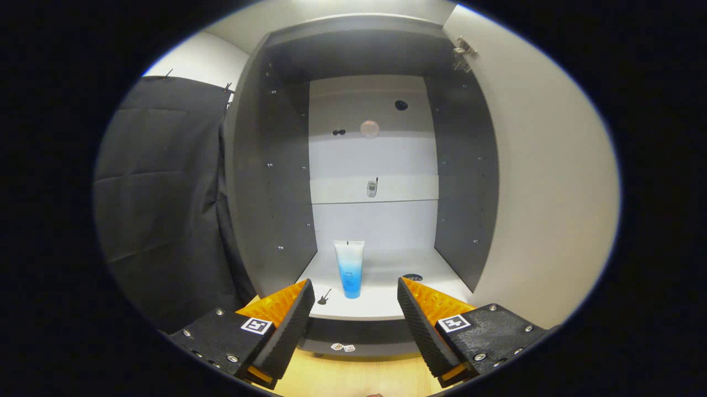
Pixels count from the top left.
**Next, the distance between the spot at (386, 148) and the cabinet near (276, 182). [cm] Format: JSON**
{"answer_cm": 29.1}

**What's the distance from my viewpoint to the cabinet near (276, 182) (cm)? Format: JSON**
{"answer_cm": 28.5}

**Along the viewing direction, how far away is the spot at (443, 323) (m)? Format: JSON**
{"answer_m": 0.062}

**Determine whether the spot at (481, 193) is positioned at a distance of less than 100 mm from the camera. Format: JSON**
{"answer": false}

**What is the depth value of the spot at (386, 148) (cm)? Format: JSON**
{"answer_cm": 43.9}

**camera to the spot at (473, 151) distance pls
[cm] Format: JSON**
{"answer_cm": 24.5}

